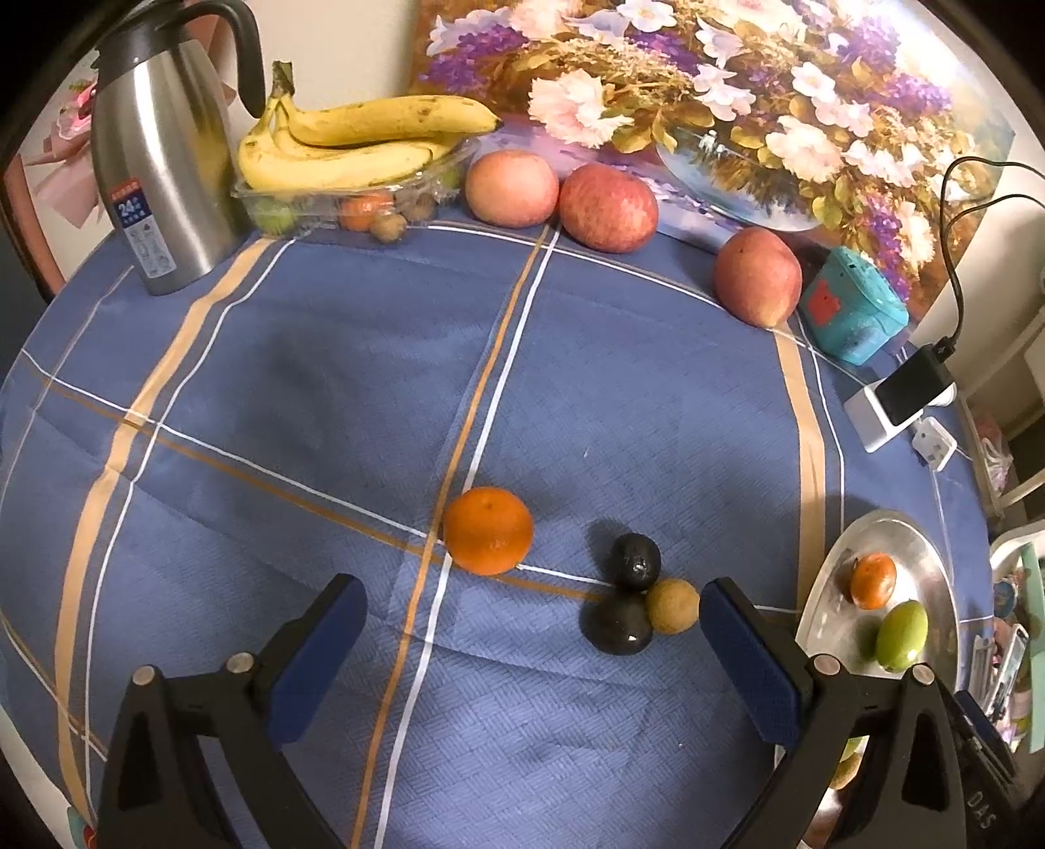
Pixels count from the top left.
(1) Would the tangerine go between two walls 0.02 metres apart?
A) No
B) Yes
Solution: A) No
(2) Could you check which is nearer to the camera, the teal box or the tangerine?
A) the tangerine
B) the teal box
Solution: A) the tangerine
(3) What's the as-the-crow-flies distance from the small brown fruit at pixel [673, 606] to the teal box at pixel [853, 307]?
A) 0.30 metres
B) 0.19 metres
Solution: A) 0.30 metres
